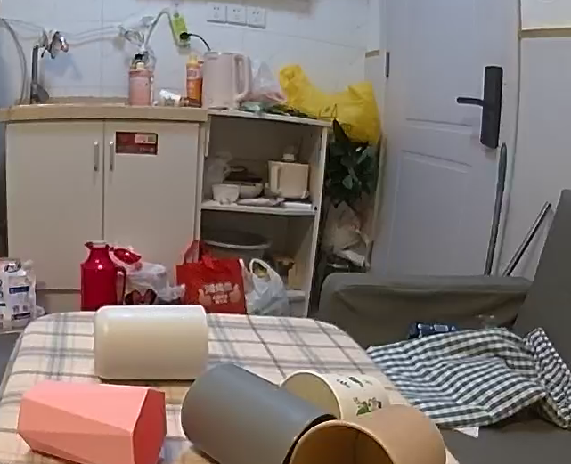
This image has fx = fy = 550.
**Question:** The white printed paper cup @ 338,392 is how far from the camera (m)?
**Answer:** It's about 0.39m away.

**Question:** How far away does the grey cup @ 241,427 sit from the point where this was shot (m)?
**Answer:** Roughly 0.35m from the viewpoint.

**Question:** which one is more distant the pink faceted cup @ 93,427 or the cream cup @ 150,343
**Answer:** That's the cream cup.

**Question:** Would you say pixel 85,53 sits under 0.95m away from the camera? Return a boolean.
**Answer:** false

